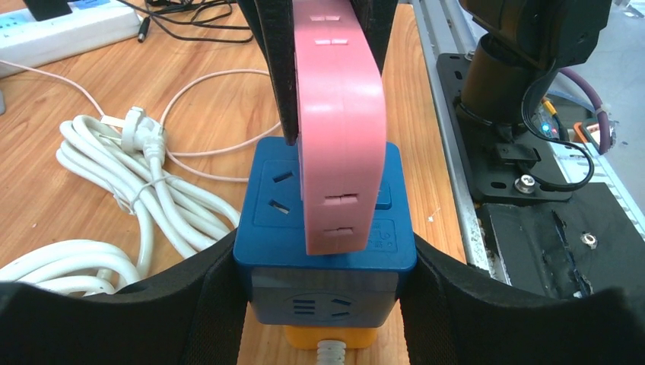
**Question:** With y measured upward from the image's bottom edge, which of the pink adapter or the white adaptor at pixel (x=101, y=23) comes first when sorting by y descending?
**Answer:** the white adaptor

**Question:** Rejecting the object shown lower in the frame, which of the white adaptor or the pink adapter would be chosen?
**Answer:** the white adaptor

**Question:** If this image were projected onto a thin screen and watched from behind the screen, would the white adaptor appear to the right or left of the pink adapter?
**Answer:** right

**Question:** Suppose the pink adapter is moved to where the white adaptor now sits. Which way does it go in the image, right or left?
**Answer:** left

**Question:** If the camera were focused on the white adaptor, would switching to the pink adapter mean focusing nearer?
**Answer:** yes

